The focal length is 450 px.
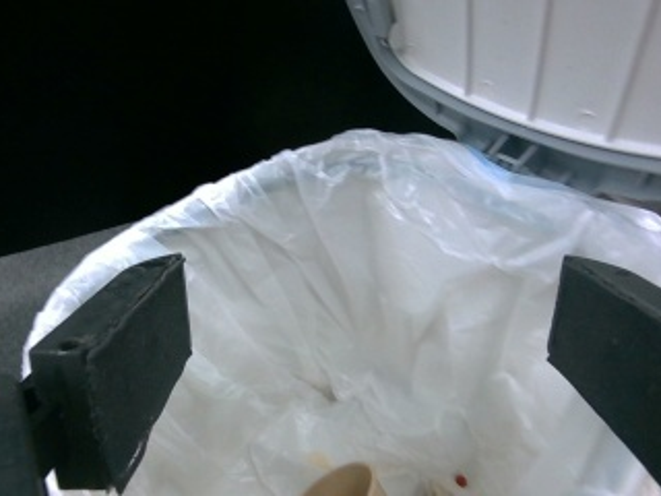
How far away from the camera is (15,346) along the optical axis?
46.93 inches

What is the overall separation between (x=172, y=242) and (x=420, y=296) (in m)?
0.133

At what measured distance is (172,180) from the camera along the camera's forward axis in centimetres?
119.0

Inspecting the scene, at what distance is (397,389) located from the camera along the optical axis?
32.2 centimetres

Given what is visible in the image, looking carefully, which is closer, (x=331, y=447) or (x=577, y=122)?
(x=577, y=122)

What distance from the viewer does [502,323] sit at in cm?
22.1

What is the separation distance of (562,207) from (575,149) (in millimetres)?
24

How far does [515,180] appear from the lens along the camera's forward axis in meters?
0.194

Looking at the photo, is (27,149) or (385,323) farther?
(27,149)

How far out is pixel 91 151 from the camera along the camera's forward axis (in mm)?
1085

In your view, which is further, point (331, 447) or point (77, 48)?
point (77, 48)

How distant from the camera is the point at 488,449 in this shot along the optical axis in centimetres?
27.0

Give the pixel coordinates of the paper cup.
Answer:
(337, 482)

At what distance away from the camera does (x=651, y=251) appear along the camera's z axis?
165 mm

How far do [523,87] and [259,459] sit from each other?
0.282 metres

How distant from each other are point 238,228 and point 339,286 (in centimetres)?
8.7

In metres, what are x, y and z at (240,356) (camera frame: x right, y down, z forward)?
(-0.052, 0.063, 0.259)

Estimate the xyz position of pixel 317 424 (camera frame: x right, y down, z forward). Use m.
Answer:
(-0.010, 0.130, 0.328)
